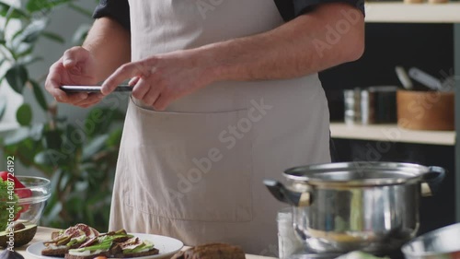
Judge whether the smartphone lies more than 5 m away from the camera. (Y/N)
N
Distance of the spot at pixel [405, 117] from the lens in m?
3.97 m
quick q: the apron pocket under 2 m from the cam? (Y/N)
N
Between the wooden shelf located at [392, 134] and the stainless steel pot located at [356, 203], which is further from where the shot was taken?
the wooden shelf
